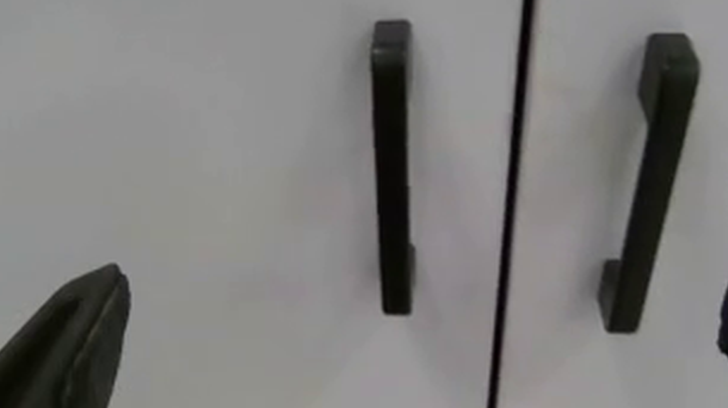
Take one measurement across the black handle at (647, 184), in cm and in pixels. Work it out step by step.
Real size ≈ 10.0 cm
Opposite edges: (618, 332), (677, 34)
Size in pixels = √((677 - 618)² + (332 - 34)²) = 304 px
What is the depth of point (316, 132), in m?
0.263
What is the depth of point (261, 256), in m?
0.299
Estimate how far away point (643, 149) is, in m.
0.251
